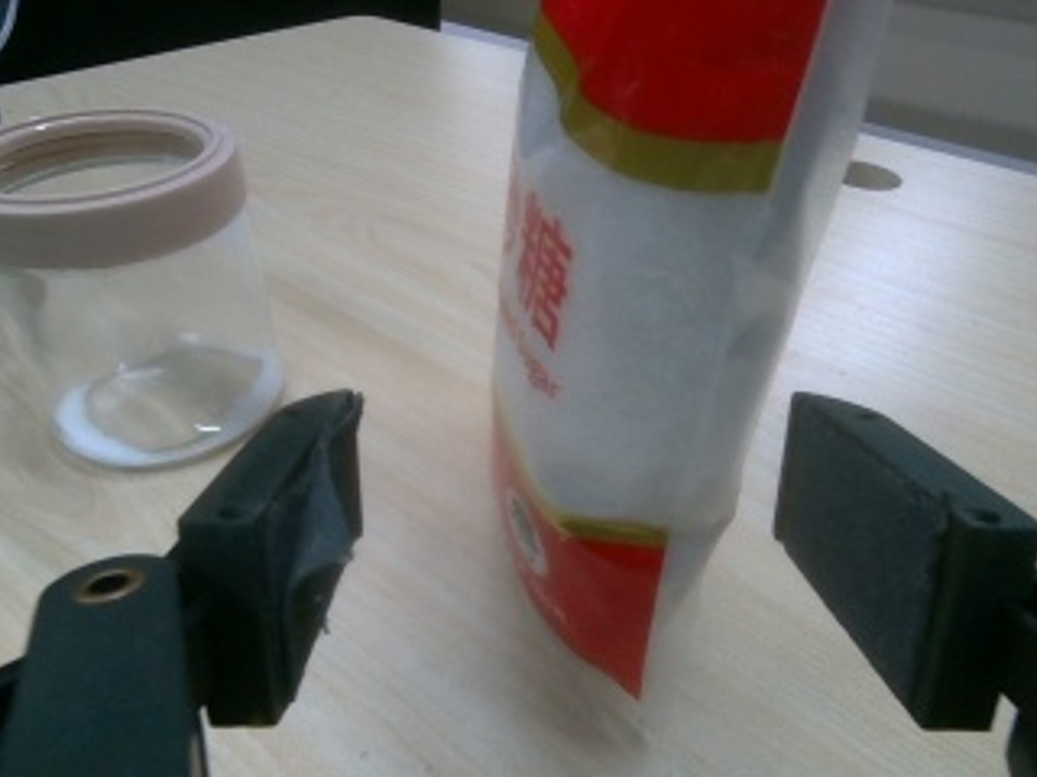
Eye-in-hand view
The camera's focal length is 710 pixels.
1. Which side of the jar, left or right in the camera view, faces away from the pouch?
left
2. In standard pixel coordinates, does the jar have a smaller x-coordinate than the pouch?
yes
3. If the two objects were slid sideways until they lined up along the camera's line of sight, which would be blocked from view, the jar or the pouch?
the jar
